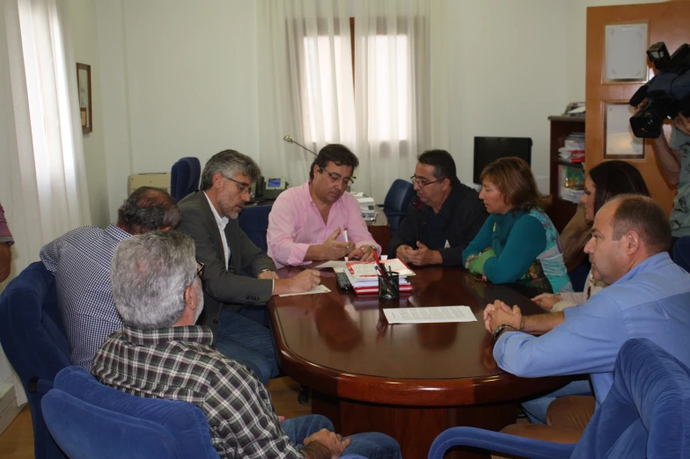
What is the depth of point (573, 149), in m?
5.305
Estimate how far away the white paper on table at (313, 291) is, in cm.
261.5
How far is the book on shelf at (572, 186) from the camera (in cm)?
539.5
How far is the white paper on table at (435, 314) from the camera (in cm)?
221.5
